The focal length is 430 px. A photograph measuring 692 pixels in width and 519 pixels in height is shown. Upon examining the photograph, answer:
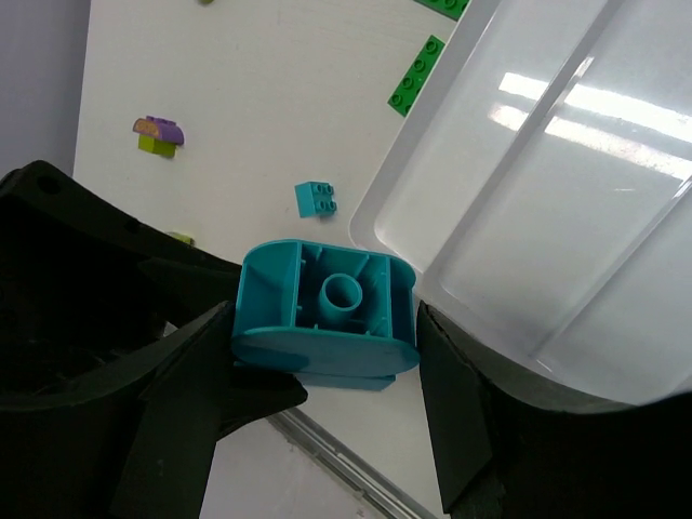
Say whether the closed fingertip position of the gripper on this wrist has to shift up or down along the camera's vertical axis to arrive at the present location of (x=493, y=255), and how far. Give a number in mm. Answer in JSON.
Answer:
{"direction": "up", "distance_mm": 25}

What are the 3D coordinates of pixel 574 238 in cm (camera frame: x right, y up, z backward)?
(16.6, 2.0, -30.6)

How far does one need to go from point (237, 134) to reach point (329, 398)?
1.025ft

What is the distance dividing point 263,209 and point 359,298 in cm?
36.8

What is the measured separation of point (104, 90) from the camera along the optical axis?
2.028 ft

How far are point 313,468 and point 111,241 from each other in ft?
1.288

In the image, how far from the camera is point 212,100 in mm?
498

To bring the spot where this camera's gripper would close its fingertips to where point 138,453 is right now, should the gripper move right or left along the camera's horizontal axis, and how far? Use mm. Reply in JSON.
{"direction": "left", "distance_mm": 31}

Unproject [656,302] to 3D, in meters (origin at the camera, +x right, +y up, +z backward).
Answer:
(0.211, -0.025, -0.284)

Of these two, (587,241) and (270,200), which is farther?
(270,200)

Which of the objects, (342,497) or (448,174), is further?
(342,497)

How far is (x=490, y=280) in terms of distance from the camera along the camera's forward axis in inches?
13.47

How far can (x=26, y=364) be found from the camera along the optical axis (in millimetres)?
129

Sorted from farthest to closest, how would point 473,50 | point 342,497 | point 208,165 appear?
point 208,165, point 342,497, point 473,50

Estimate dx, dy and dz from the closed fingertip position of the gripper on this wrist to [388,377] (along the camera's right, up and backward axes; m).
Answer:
(0.022, -0.026, -0.012)

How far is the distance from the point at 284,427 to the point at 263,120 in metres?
0.353

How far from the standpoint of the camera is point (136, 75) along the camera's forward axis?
1.877 feet

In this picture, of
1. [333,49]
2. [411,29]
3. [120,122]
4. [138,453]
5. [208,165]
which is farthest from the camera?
[120,122]

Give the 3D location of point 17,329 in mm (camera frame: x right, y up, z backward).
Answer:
(-108, -21, -138)

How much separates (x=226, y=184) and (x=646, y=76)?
40.8cm

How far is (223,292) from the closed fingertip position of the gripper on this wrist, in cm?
5.6

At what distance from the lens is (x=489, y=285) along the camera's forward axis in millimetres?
343

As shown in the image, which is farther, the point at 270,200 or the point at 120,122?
the point at 120,122

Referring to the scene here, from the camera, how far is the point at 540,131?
1.017 feet

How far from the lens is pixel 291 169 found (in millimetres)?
446

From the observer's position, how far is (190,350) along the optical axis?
0.329ft

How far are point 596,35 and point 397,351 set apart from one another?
0.932 ft
